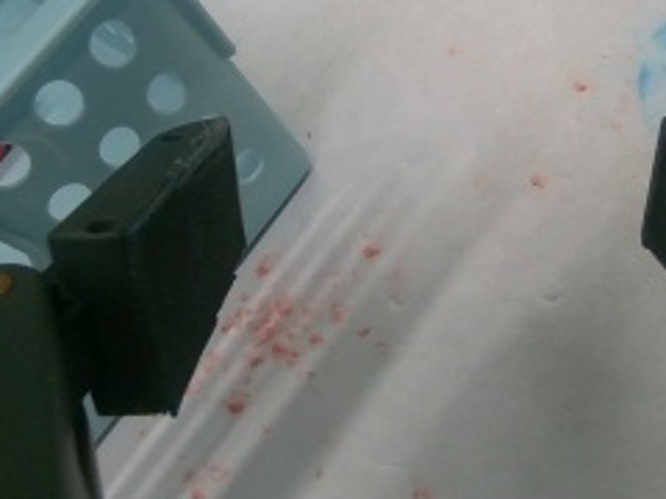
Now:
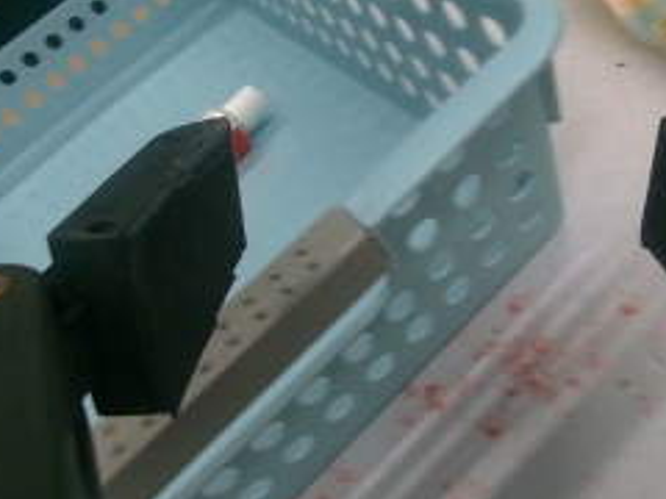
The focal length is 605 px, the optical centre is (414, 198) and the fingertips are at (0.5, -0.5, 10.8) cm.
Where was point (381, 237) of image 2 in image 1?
out of view
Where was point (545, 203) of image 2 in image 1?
[268, 149]
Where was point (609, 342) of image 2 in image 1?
[351, 290]
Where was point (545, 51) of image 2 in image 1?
out of view
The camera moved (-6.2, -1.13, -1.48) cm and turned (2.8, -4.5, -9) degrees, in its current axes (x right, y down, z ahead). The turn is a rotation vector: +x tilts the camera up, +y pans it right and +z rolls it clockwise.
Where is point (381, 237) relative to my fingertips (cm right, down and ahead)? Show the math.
In image 1: out of view, so can't triangulate
Estimated depth ≈ 11.3 cm
Right of the camera = (x - centre x) * depth / focal length = (381 - 414) * 11.3 / 605 = -0.6 cm
Down from the camera = (y - centre y) * depth / focal length = (237 - 198) * 11.3 / 605 = 0.7 cm
From the fingertips = (right, down, depth) - fingertips = (-0.6, 0.7, 11.3) - (0.5, -0.5, 10.8) = (-1.1, 1.2, 0.5) cm
Between the fingers? maybe
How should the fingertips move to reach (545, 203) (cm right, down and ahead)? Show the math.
In image 1: (268, 149)
Lens distortion: small
With the camera's turn undone = (268, 149) rotated by (-2.8, 4.5, 9) degrees = (325, 161)
Parallax in x = 325 - 545 = -220 px
Pixels from centre = 325 - 414 = -89 px
Depth = (focal length * move right - pixels from centre * move ahead) / parallax = (605 * (-6.2) - (-89) * (-1.48)) / (-220) = (-3751 - 131.72) / (-220) = -3882.72 / (-220) = 17.6 cm
Right of the camera = (x - centre x) * depth / focal length = (545 - 414) * 17.6 / 605 = 3.8 cm
Down from the camera = (y - centre y) * depth / focal length = (203 - 198) * 17.6 / 605 = 0.1 cm
From the fingertips = (right, down, depth) - fingertips = (3.8, 0.1, 17.6) - (0.5, -0.5, 10.8) = (3.3, 0.6, 6.8) cm
Between the fingers? no
